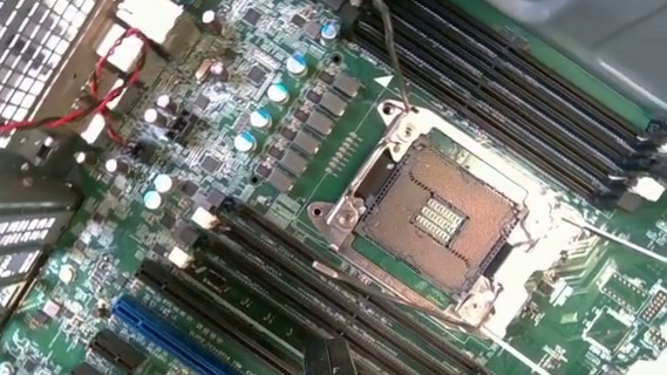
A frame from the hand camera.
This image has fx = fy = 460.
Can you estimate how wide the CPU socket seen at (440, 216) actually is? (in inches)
About 3.4 inches, judging by the image.
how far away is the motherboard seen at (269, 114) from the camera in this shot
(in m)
0.209 metres from the camera.
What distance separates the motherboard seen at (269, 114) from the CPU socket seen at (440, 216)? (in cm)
They're about 9.0 centimetres apart.
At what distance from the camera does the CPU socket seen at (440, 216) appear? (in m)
Approximately 0.209 metres.
